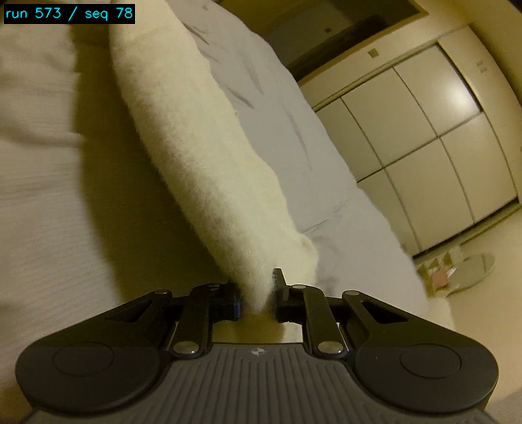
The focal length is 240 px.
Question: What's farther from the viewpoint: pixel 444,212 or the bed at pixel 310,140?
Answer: Pixel 444,212

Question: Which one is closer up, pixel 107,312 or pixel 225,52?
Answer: Pixel 107,312

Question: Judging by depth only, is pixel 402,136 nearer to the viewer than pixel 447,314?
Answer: No

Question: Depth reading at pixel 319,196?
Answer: ~492 millimetres

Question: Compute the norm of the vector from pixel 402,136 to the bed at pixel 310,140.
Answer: ~1785 millimetres

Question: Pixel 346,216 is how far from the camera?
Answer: ~526 millimetres

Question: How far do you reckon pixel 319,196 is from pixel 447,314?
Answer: ~922 millimetres

